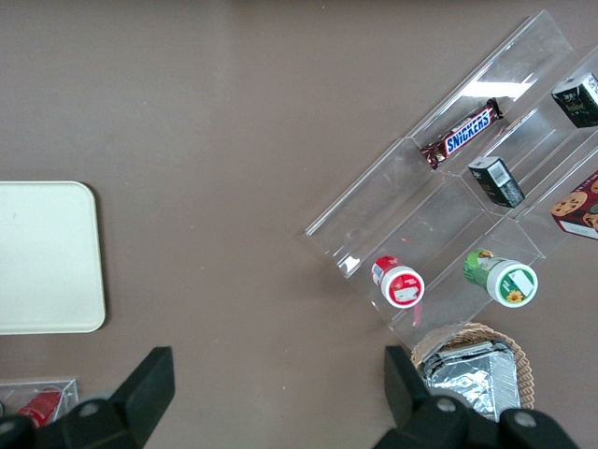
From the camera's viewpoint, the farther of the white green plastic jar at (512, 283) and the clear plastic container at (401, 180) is the clear plastic container.
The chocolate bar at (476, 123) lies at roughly 55.2 cm from the camera.
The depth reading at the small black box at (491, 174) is 47.3 cm.
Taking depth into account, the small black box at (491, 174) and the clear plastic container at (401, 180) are 16.1 cm apart.
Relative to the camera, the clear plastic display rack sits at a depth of 61.9 cm.
